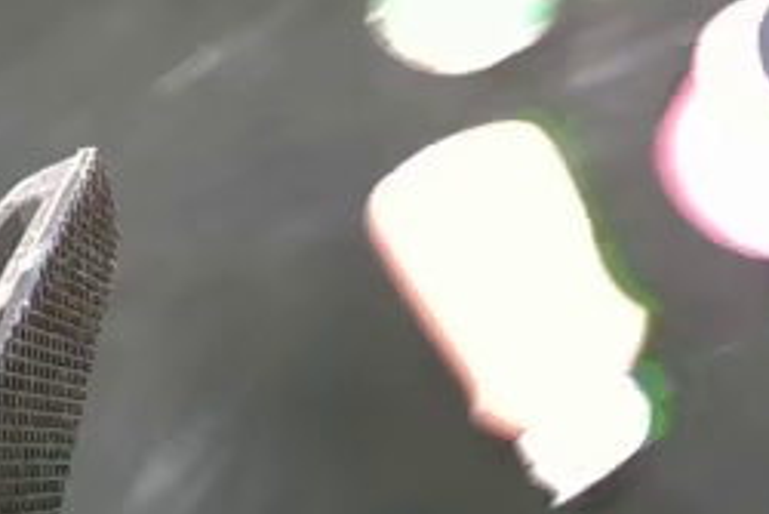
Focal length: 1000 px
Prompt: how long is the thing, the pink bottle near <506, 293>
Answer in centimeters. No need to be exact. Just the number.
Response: 11

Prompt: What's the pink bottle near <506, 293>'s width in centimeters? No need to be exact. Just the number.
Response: 6

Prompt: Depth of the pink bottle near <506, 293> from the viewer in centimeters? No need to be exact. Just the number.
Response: 30

